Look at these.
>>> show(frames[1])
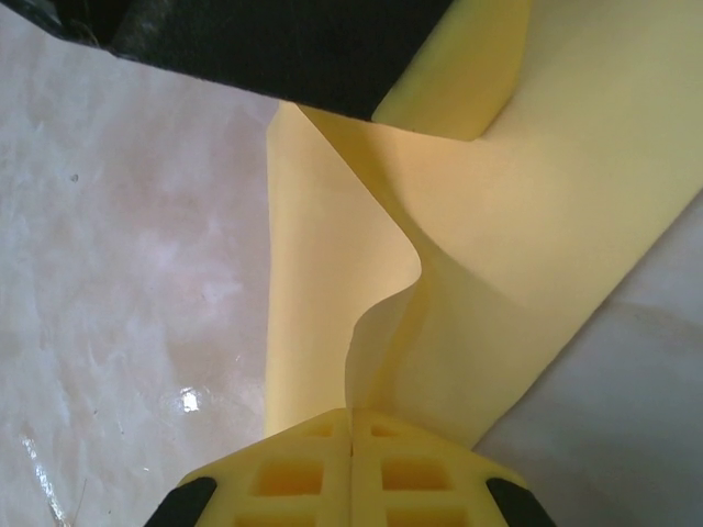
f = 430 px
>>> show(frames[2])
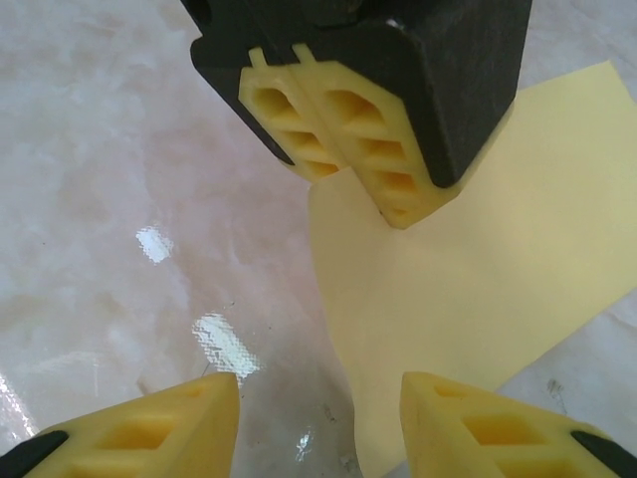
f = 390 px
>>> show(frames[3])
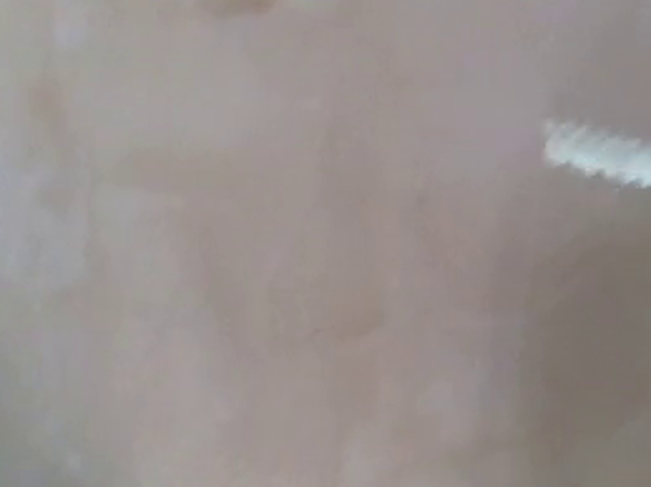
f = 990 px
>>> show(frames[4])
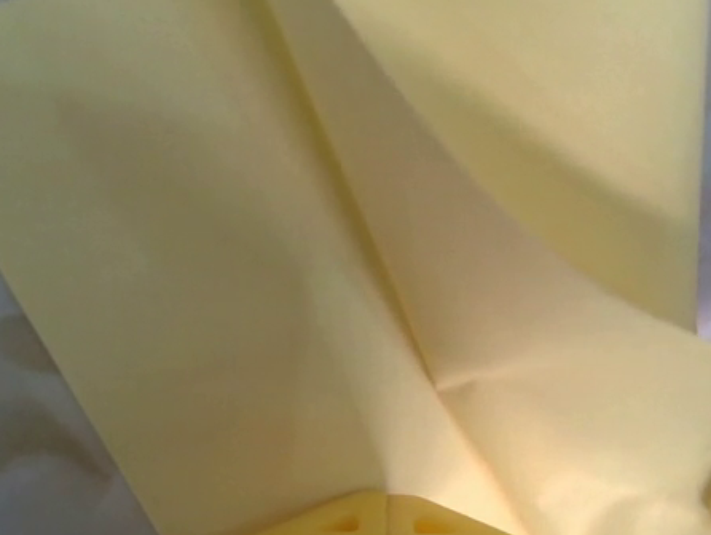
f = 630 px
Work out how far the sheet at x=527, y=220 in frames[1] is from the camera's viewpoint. Roughly 8.5cm from the viewpoint.
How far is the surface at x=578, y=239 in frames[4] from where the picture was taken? I'd estimate 9.5cm.
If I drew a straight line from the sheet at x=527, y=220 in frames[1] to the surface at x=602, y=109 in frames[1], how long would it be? Roughly 2.5cm.
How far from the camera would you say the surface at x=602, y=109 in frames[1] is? Approximately 8.1cm.
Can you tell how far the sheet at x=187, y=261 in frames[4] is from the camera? Estimated at 6.5cm.
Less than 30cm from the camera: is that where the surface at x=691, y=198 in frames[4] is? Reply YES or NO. YES
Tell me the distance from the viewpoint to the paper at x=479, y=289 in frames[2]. Estimated at 15.5cm.
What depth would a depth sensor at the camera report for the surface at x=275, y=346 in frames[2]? About 13.7cm.
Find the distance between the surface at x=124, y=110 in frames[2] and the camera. 16.4cm from the camera.
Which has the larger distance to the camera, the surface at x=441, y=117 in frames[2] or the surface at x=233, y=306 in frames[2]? Farther: the surface at x=233, y=306 in frames[2]
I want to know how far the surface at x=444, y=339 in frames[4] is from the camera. Approximately 8.6cm.
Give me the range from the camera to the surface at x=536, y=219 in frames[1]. About 8.4cm.
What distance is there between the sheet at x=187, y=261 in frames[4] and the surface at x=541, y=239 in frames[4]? I get 5.0cm.
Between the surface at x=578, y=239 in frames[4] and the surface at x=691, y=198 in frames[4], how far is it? I get 2.9cm.
